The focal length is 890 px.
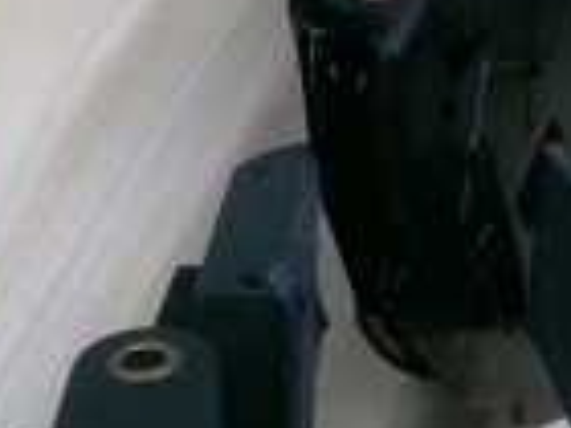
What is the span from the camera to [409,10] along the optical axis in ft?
0.260

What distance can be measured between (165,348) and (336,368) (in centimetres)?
7.3

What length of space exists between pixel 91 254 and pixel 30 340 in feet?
0.056

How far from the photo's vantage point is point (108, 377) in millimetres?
66

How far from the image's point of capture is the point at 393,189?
3.15 inches

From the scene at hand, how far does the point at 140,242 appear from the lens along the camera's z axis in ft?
0.495

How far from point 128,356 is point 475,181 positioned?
0.038m

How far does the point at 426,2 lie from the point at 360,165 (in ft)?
0.054

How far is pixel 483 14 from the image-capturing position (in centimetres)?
8.5

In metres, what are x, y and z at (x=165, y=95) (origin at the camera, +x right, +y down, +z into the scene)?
(-0.022, -0.023, 0.169)

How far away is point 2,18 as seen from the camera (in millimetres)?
180

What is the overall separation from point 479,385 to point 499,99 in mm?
31

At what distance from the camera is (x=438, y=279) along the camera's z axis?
86mm

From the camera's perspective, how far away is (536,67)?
94mm

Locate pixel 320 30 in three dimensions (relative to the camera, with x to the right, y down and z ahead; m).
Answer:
(0.003, -0.017, 0.080)

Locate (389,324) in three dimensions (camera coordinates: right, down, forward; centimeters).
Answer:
(1.0, 1.1, 8.6)

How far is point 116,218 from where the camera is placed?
154 millimetres
